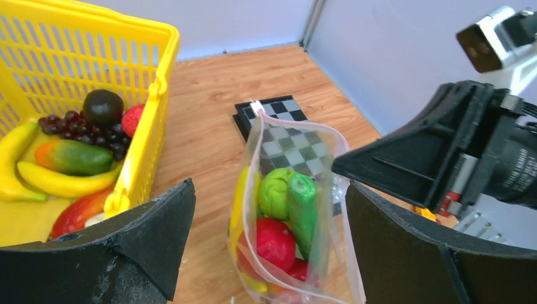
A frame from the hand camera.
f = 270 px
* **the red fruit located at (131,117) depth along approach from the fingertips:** 266 mm
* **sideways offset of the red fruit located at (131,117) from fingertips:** 246 mm left
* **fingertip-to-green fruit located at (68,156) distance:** 447 mm
